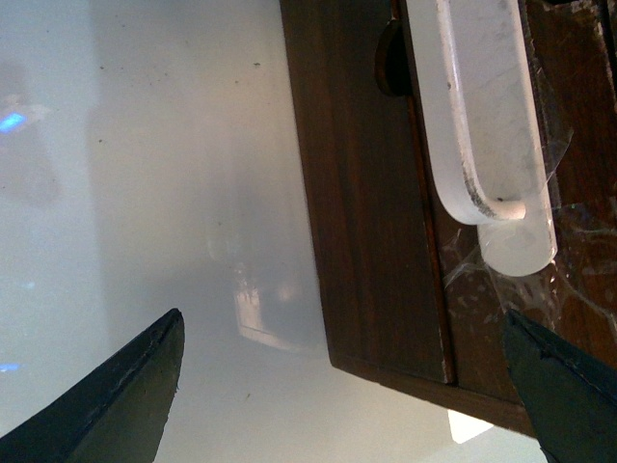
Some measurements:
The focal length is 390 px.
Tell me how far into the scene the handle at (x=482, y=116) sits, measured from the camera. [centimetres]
14.2
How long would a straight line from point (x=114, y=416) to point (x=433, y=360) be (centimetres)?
15.1
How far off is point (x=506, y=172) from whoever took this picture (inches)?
5.5
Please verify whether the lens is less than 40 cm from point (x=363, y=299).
yes
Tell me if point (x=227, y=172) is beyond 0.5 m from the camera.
no
